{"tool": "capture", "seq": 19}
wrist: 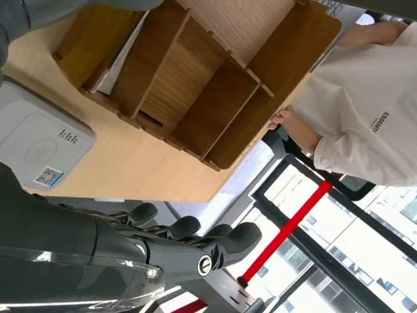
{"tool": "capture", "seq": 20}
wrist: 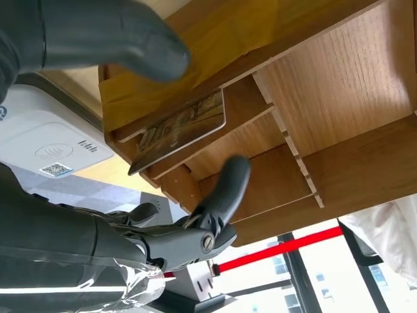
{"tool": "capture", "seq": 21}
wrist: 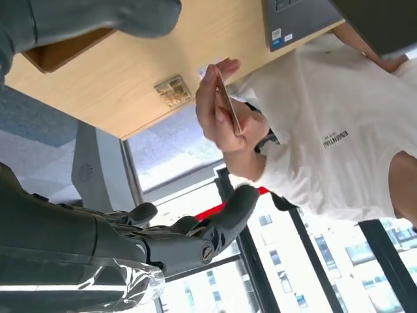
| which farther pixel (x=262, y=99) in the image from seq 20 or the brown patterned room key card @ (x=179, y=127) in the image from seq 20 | pixel (x=262, y=99) in the image from seq 20 |
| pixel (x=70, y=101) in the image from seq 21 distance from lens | 0.488 meters |
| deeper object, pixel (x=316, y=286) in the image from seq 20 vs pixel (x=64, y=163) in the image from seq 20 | pixel (x=316, y=286) in the image from seq 20 |
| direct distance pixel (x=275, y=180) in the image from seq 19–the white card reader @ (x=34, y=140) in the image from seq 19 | 3.289 meters |
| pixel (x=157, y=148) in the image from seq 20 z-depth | 0.139 meters |
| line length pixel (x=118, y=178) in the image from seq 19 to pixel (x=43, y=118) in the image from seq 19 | 0.185 meters |
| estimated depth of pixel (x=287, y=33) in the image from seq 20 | 0.146 meters |
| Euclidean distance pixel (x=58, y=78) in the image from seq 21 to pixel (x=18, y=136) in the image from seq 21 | 1.493 meters |
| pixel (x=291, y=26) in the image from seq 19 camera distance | 0.304 meters |
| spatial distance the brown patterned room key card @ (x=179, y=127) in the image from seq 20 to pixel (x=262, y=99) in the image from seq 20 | 0.056 meters |
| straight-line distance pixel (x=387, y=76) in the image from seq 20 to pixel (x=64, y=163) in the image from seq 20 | 0.279 meters |
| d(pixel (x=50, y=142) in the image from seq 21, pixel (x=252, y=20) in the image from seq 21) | 1.716 meters |
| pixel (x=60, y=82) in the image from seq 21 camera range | 0.441 meters |
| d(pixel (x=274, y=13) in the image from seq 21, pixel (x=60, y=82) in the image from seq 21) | 0.352 meters |
